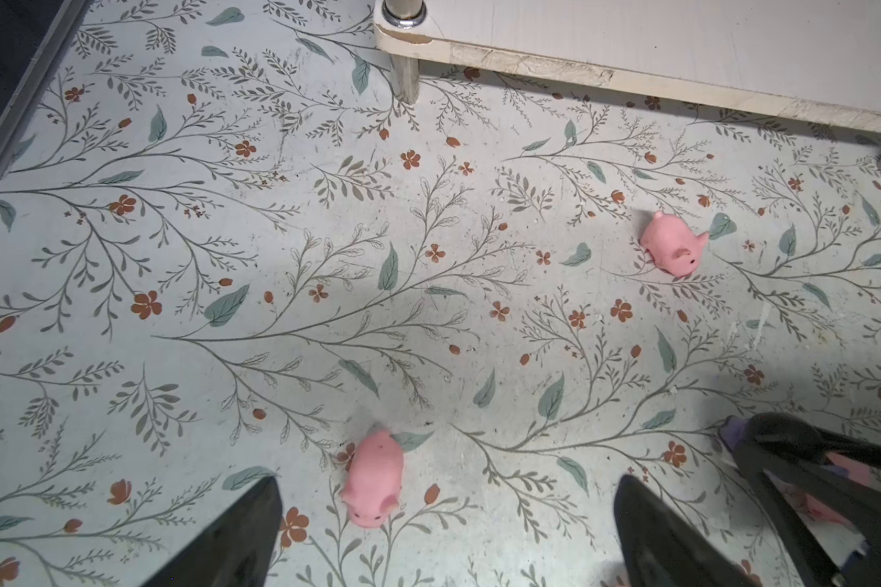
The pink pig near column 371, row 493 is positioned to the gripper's left.
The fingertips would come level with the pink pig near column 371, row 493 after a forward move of 2.6 in.
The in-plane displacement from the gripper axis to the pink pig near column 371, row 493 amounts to 1.5 in to the left and 3.4 in down.
